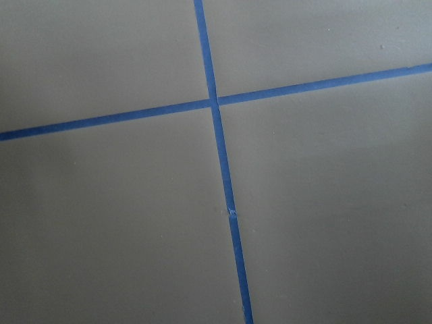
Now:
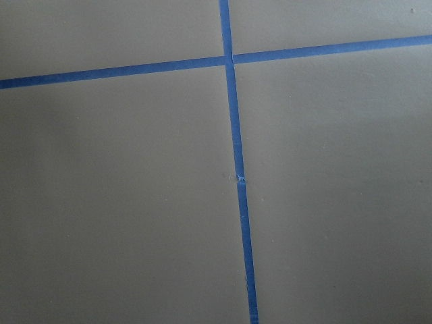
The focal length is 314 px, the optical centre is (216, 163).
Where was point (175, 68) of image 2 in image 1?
[164, 112]
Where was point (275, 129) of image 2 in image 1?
[262, 163]
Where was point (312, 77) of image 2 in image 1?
[292, 114]
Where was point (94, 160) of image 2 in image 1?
[92, 203]
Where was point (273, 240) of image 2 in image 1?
[267, 270]
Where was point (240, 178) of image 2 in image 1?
[231, 211]
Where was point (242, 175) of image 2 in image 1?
[233, 209]
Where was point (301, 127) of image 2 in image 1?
[286, 160]
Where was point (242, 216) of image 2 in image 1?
[236, 248]
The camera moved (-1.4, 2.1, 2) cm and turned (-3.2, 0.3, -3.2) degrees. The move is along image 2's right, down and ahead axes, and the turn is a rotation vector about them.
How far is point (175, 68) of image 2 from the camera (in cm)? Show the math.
Match in image 1: (164, 112)
Lens distortion: small
Without the rotation = (164, 112) rotated by (3.2, -0.3, 3.2) degrees = (165, 91)
Parallax in y = 91 − 68 = 23 px
Pixels from centre = 91 − 163 = -72 px
Depth = (focal length × move down − pixels from centre × move ahead) / parallax = (314 × 2.1 − (-72) × 2) / 23 = (659.4 − (-144)) / 23 = 803.4 / 23 = 34.9 cm
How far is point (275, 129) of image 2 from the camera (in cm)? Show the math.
Match in image 1: (262, 163)
Lens distortion: small
Without the rotation = (262, 163) rotated by (3.2, -0.3, 3.2) degrees = (261, 148)
Parallax in y = 148 − 129 = 19 px
Pixels from centre = 148 − 163 = -15 px
Depth = (focal length × move down − pixels from centre × move ahead) / parallax = (314 × 2.1 − (-15) × 2) / 19 = (659.4 − (-30)) / 19 = 689.4 / 19 = 36.3 cm
